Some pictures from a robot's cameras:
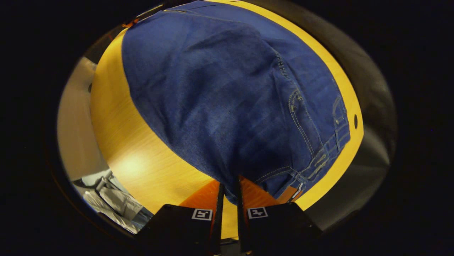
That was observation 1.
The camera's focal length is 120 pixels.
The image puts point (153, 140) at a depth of 12.0 centimetres.
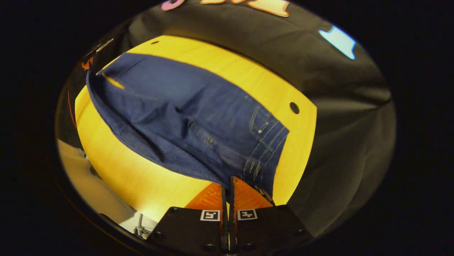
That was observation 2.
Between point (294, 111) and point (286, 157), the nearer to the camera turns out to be point (286, 157).
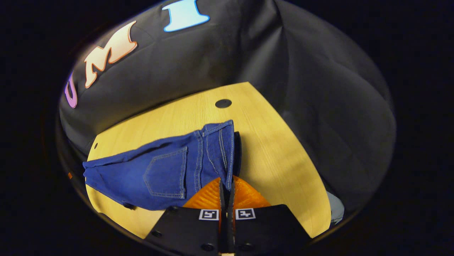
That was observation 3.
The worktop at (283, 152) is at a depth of 21.3 centimetres.
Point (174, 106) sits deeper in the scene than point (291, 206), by 21.6 centimetres.
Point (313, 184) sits 15.7 centimetres from the camera.
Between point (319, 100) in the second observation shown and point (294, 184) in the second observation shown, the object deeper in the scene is point (319, 100) in the second observation shown.
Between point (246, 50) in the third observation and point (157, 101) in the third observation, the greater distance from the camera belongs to point (157, 101) in the third observation.
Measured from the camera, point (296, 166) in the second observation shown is 30.8 centimetres away.
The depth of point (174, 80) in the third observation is 31.1 centimetres.
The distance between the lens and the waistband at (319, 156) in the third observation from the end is 12.4 centimetres.
